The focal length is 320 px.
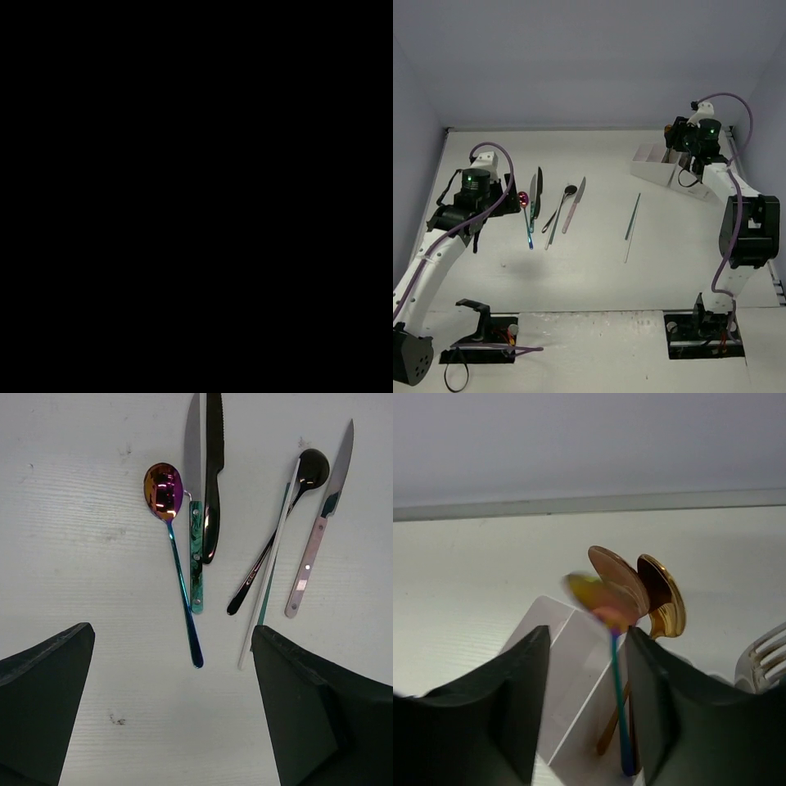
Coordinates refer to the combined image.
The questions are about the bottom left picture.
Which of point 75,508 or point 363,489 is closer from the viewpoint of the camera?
point 75,508

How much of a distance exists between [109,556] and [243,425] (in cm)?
19.9

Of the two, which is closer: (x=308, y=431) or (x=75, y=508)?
(x=75, y=508)

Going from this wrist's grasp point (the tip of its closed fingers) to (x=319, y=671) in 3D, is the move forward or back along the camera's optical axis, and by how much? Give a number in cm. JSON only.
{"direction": "back", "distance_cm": 5.9}

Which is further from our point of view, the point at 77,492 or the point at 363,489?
the point at 363,489

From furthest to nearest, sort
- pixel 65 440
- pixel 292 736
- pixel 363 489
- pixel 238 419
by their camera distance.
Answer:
pixel 363 489, pixel 238 419, pixel 65 440, pixel 292 736

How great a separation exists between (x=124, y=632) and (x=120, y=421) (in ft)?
0.70

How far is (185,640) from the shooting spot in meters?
0.33

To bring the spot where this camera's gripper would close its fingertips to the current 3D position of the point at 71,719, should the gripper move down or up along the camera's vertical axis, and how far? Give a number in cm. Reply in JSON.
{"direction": "down", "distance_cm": 3.2}

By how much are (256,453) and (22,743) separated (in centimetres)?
34.2

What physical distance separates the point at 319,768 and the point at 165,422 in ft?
1.10

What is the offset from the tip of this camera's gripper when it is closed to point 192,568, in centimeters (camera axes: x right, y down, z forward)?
(0.7, -4.0, 17.8)

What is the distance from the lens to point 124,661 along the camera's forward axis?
317 mm

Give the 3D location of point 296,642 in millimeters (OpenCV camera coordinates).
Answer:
(109, 58, 353)

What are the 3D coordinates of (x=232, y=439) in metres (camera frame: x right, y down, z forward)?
(0.038, -0.159, 0.342)

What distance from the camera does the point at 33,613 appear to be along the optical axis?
30.1cm

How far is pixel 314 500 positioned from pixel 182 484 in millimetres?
151

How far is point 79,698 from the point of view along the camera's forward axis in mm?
133

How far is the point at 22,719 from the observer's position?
0.277 ft

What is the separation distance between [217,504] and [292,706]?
0.27 m

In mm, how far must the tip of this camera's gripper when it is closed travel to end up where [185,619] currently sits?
181

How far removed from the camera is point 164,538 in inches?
12.86

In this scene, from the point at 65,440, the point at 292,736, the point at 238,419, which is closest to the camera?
the point at 292,736

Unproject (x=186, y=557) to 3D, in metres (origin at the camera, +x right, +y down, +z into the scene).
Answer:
(-0.011, -0.033, 0.331)

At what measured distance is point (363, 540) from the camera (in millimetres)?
370

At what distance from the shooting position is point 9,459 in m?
0.30

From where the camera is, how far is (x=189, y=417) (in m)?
0.33
